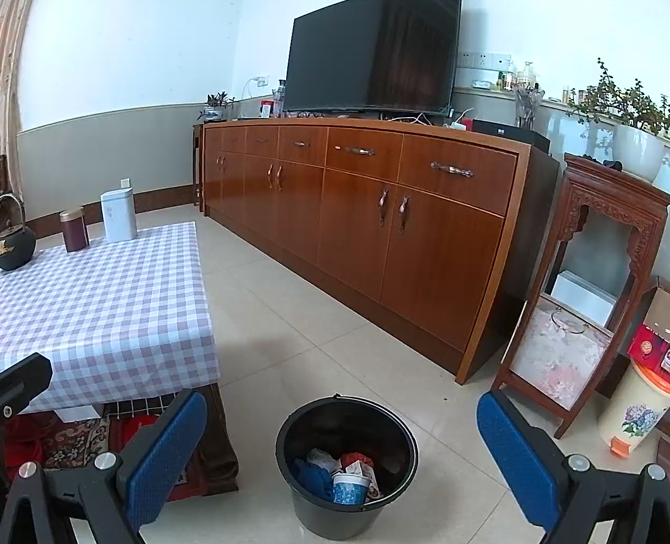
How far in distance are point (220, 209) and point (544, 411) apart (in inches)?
89.82

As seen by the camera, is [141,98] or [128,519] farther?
[141,98]

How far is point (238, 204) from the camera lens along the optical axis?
6.526 ft

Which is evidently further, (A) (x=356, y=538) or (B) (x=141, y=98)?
(B) (x=141, y=98)

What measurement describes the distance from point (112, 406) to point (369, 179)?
105.6 cm

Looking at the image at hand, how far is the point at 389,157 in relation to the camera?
1027 millimetres

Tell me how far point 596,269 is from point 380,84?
117.1 centimetres

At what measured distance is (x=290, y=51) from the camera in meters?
1.706

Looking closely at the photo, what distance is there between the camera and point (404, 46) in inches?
44.28

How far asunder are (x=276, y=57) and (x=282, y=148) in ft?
3.954

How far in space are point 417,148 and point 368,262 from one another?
467 mm

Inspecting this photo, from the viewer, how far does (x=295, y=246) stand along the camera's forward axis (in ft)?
5.164

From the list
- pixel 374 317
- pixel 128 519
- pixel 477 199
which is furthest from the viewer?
pixel 374 317

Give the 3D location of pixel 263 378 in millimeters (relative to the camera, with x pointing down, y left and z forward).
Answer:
(325, 223, 943)

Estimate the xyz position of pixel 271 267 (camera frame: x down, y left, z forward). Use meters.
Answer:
(-0.027, 0.335, 1.684)

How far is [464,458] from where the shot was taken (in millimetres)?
703

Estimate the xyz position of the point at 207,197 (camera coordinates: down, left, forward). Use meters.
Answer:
(-0.609, 1.017, 2.420)

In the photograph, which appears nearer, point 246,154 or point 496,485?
point 496,485

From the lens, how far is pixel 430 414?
0.853 metres

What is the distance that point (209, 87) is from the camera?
99.56 inches

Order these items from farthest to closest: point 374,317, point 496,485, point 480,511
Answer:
point 374,317, point 496,485, point 480,511

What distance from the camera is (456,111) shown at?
1.193 metres

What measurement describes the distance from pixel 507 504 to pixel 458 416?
0.325 metres
